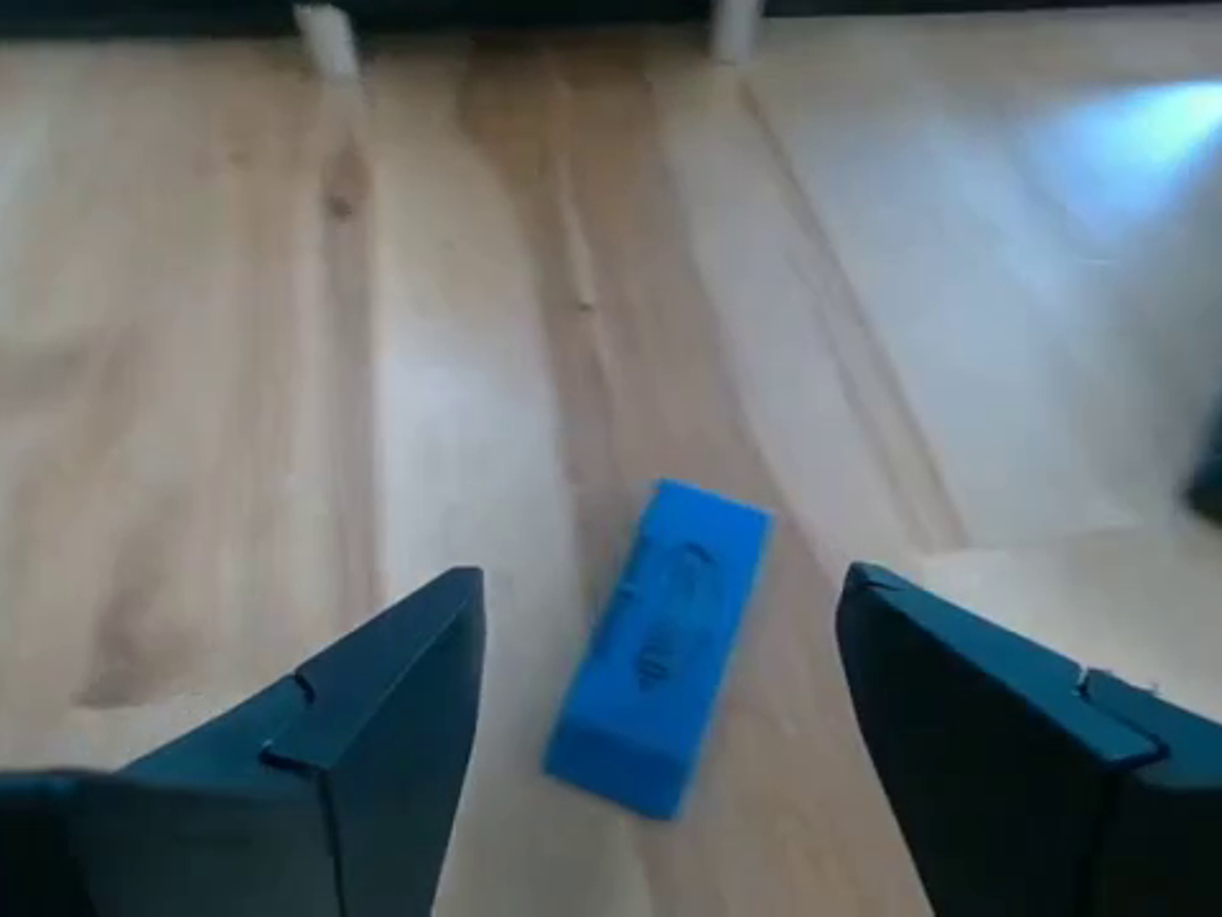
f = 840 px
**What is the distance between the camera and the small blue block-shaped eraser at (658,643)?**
0.122 m

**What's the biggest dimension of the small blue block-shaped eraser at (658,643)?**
0.050 m

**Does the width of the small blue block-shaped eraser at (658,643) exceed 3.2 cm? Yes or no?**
No

